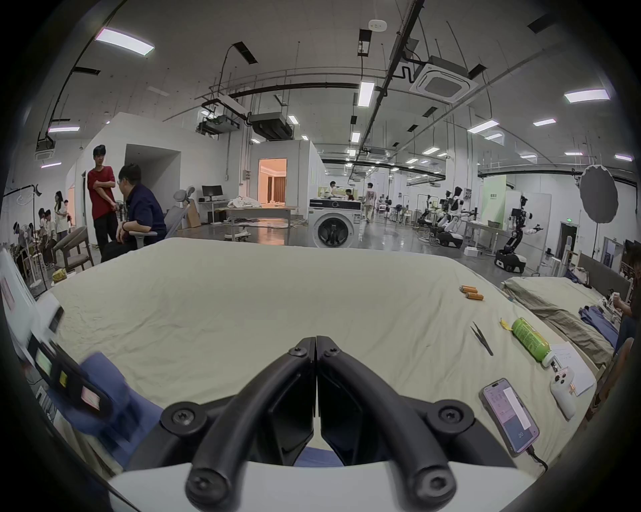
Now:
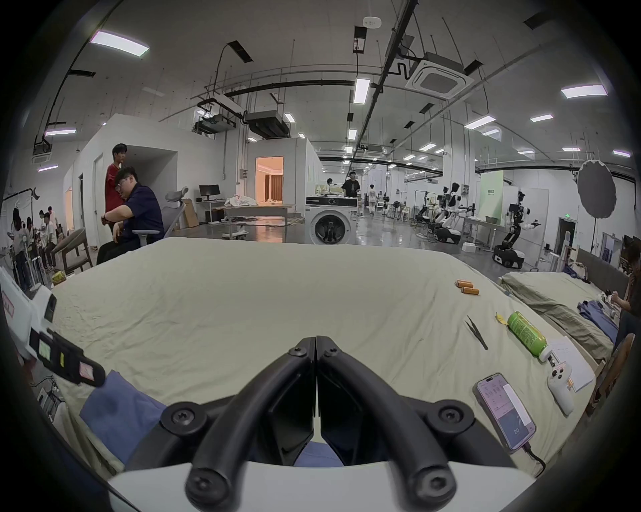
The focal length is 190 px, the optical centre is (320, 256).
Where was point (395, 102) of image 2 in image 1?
[398, 105]
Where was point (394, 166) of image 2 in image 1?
[396, 169]
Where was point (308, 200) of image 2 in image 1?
[312, 202]
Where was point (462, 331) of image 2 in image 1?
[468, 336]
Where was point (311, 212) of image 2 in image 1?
[315, 214]
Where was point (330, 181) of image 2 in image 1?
[333, 184]
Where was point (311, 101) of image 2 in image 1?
[315, 103]
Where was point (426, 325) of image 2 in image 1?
[432, 331]
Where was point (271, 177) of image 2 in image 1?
[274, 179]
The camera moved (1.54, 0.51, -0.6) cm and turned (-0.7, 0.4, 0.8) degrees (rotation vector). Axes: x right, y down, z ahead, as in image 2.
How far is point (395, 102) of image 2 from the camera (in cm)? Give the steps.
Match in image 1: (398, 105)
Lens distortion: too large to triangulate
Depth: about 560.6 cm
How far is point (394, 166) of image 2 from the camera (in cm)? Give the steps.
Match in image 1: (396, 169)
Lens distortion: too large to triangulate
Depth: about 715.7 cm
